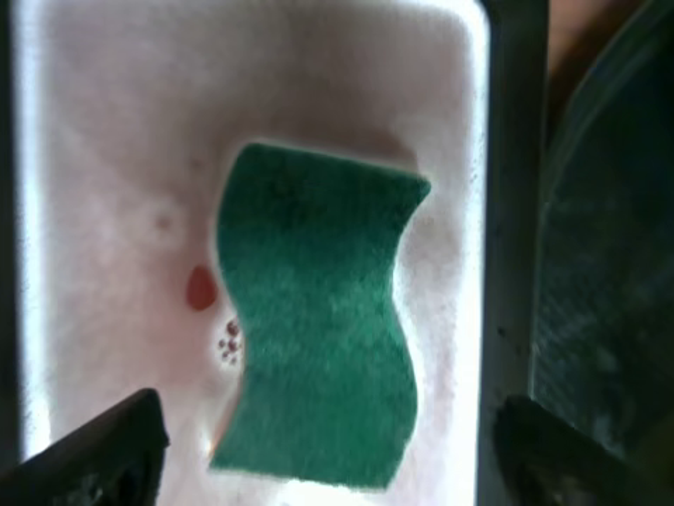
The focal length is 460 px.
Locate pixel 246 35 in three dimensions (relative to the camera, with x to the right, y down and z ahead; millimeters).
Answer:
(-33, -79, 165)

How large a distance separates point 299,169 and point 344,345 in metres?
0.062

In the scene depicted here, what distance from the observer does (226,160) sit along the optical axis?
167mm

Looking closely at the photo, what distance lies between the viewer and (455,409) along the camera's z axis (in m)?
0.185

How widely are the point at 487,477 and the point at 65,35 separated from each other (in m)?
0.231

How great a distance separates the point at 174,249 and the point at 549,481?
13.8 centimetres

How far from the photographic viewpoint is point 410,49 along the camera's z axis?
6.77 inches

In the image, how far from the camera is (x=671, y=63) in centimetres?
19.1

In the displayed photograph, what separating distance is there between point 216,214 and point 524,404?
109 millimetres

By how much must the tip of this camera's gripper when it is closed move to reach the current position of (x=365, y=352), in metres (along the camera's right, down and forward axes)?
(0.012, 0.001, 0.064)

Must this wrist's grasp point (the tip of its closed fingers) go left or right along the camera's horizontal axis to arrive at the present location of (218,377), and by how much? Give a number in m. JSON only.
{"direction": "left", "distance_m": 0.043}

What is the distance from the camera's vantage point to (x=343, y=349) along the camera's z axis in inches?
6.23

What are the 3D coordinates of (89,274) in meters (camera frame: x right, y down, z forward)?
(-0.090, 0.008, 0.164)

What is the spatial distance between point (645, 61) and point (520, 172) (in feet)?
0.261

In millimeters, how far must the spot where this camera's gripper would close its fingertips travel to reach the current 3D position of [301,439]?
71

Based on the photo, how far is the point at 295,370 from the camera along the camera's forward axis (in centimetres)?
15.7

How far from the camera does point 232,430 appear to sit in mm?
158

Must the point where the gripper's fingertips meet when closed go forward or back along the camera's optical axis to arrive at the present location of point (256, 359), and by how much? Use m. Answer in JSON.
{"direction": "forward", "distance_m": 0.061}

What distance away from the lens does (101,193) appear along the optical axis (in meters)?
0.162

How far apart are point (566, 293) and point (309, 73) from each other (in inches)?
5.41

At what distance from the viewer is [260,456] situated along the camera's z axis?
0.158 meters

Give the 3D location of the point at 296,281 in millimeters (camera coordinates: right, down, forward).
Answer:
(-14, 10, 154)
